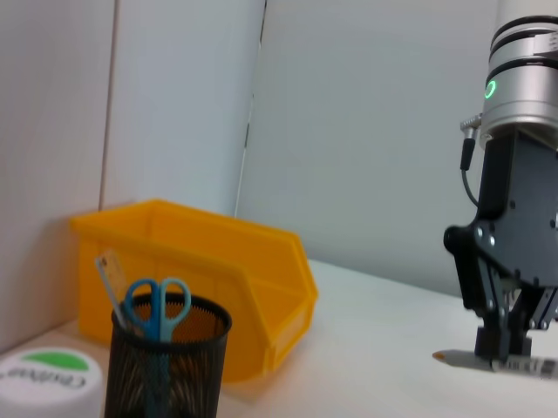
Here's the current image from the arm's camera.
The distance from the camera to the surface at (404, 73) is 845 millimeters.
The camera sees the surface at (328, 70) at a depth of 884 millimeters.
The estimated depth of the surface at (33, 101) from the camera is 447 millimeters.
The range from the camera to the surface at (259, 285) is 589 millimeters.
The surface at (460, 202) has a depth from the camera of 851 millimeters.
The surface at (425, 205) is at a depth of 869 millimeters.
The actual distance between the surface at (404, 73) and the surface at (259, 285) is close to 453 millimeters.
